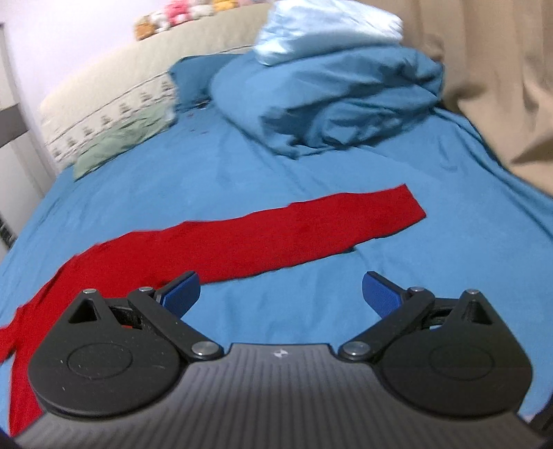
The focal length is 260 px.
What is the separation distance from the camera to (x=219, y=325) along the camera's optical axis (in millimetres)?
278

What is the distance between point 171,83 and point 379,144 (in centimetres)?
137.3

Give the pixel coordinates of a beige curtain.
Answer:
(501, 86)

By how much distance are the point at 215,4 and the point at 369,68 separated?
1.473 metres

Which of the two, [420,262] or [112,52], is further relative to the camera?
[112,52]

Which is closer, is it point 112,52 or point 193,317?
point 193,317

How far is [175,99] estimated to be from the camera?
53.14 inches

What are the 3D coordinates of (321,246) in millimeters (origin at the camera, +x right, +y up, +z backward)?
(56, -34, -335)

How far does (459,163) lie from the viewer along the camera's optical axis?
1.354 feet

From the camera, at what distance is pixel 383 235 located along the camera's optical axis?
327 mm

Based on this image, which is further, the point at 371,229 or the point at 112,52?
the point at 112,52

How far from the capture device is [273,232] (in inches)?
14.93

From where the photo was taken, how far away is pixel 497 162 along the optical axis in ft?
1.274

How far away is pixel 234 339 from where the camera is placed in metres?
0.260

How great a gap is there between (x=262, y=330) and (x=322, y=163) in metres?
0.329

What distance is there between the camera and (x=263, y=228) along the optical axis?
0.392m

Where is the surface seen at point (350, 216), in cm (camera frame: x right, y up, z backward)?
(10.3, 0.7, -36.6)

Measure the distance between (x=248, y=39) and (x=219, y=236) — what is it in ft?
4.965
